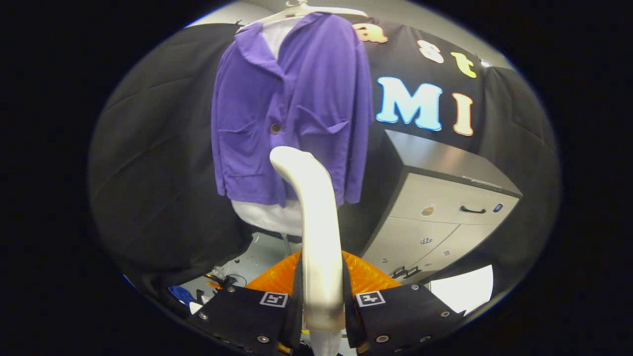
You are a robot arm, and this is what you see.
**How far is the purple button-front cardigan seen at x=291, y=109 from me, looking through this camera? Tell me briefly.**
It's 25.4cm away.

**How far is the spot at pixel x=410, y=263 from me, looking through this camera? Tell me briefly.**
It's 53.8cm away.

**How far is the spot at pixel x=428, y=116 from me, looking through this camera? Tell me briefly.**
It's 65.4cm away.

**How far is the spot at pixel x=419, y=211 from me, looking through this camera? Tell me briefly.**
It's 35.3cm away.

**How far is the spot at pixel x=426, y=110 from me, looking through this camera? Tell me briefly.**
It's 63.9cm away.

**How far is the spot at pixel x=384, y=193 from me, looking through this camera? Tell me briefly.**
It's 41.2cm away.

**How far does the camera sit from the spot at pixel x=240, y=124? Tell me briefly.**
Roughly 29.9cm from the viewpoint.

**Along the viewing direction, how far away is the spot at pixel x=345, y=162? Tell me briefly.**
That's 33.6cm.

